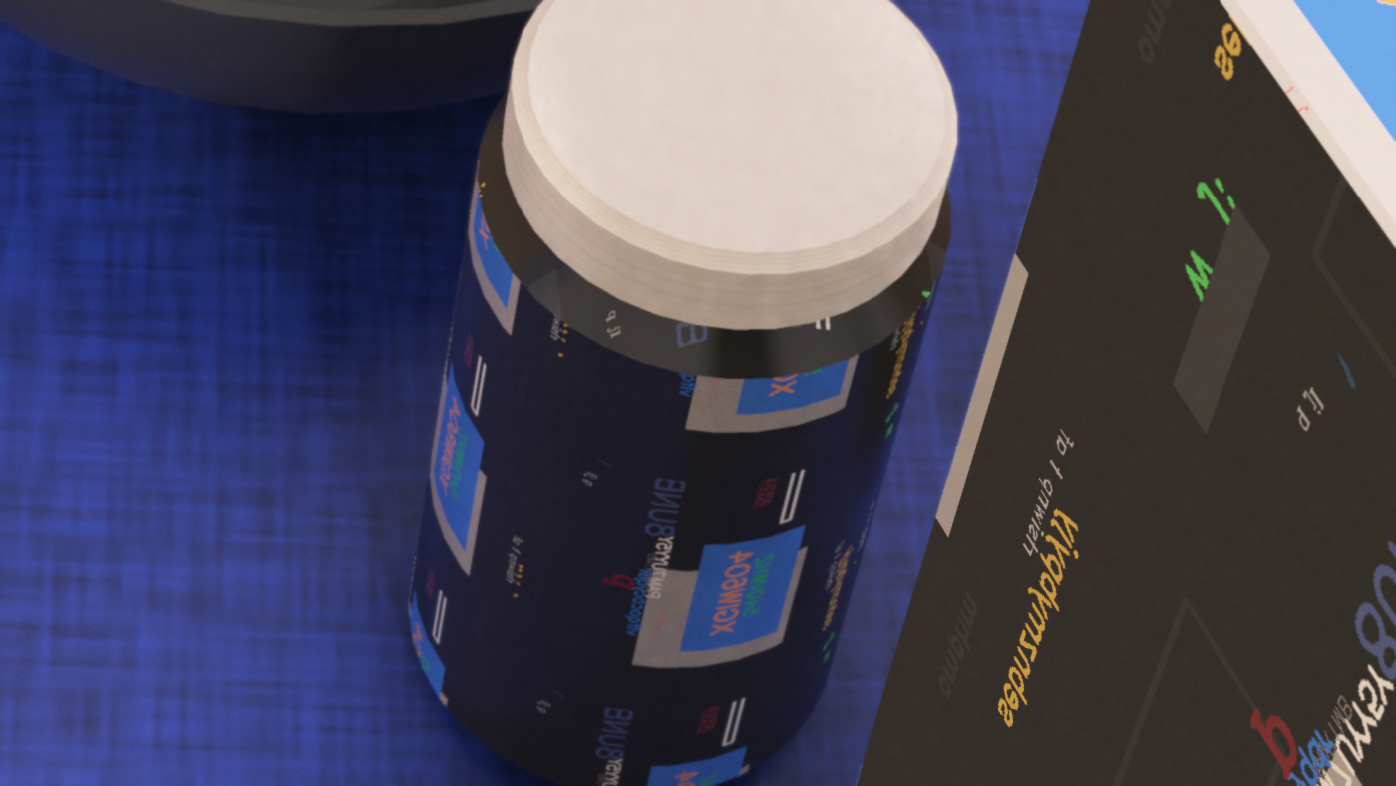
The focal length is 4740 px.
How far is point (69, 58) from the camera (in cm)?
76.6
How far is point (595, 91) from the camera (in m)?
0.611
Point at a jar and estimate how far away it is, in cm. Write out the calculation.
Location: (677, 376)
Endpoints: (447, 348), (899, 420)
Span in pixels = √((899 - 447)² + (420 - 348)²) = 458 px
Physical span ≈ 6.2 cm
Distance = focal length × physical span / span in pixels = 4740 × 6.2 / 458 = 64.2 cm
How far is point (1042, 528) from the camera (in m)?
0.453
